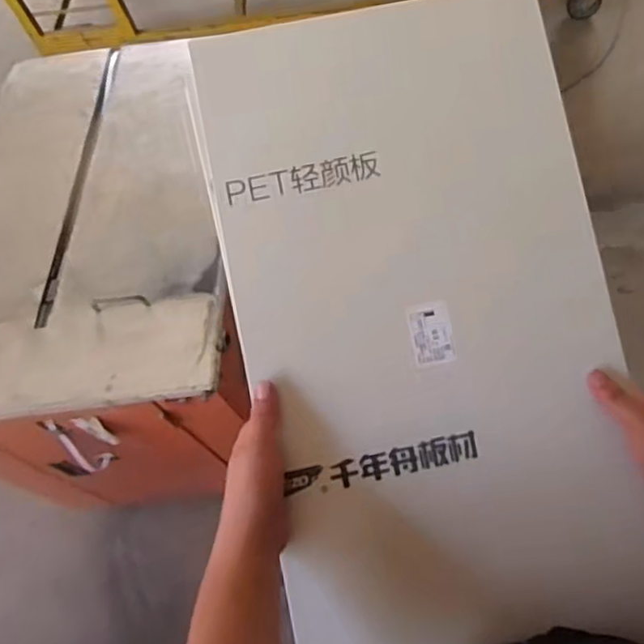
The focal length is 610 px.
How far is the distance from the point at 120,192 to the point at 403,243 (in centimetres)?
78.2

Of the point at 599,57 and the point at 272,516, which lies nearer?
the point at 272,516

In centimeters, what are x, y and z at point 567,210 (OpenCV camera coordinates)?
(23.7, -10.7, 55.6)

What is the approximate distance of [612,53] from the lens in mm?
2045

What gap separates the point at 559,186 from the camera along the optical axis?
557mm

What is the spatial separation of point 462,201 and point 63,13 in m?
2.276

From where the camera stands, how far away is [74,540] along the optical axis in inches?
62.54

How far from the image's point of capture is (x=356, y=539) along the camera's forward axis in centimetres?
58.8

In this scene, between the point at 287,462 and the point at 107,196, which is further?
the point at 107,196

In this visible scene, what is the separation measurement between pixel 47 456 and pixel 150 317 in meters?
0.380

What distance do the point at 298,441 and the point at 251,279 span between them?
0.508ft

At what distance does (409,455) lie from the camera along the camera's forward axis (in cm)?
58.0

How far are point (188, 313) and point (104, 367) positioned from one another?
147 mm

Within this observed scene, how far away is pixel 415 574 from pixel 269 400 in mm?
204

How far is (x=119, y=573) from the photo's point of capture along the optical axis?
1558 millimetres

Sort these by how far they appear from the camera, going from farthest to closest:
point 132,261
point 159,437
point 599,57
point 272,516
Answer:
point 599,57 > point 159,437 > point 132,261 > point 272,516

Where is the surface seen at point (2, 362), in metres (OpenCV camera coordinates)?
(-0.501, 0.056, 1.068)

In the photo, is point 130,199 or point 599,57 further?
point 599,57

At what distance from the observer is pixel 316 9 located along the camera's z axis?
7.053 ft

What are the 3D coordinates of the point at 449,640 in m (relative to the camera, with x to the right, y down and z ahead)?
(0.116, 0.277, 0.574)

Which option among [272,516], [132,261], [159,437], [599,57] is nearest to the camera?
[272,516]

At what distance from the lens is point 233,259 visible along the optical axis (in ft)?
1.930

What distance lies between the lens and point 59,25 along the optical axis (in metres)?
2.246
